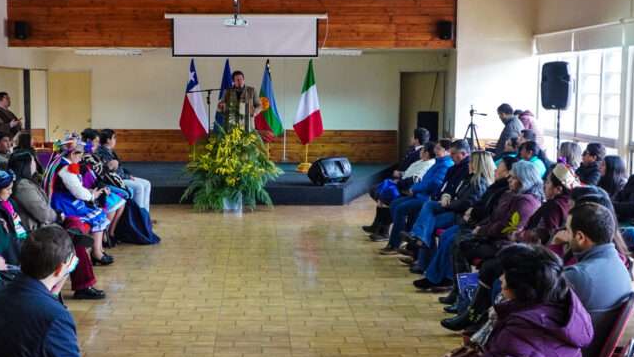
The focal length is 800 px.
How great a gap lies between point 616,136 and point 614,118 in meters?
0.25

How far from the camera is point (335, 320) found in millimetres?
5718

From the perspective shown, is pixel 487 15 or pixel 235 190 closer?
pixel 235 190

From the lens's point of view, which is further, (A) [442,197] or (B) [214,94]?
(B) [214,94]

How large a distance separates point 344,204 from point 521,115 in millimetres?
2831

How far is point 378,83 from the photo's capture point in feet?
49.5

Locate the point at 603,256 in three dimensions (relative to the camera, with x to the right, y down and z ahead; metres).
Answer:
(1.25, 0.34, 3.64)

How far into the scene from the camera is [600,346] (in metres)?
3.48

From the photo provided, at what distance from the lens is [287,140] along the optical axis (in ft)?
48.8

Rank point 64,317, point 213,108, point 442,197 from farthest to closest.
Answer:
point 213,108 → point 442,197 → point 64,317

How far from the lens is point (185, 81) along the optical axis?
14.8 meters

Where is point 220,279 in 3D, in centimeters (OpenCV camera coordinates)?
(-83, 87, 687)

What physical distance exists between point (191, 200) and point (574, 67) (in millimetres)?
5668

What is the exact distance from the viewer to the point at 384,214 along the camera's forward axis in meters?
8.73

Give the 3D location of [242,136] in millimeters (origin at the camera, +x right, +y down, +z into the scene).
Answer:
(-950, -535, 10110)

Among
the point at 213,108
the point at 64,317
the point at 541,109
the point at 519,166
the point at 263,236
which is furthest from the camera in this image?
the point at 213,108

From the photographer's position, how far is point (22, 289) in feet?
8.38

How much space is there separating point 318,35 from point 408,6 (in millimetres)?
1458

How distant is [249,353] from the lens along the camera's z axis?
16.3 ft

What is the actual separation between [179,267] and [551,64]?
17.3 feet

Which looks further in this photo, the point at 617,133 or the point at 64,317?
the point at 617,133

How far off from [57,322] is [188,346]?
2628 mm

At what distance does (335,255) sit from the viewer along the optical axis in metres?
7.94
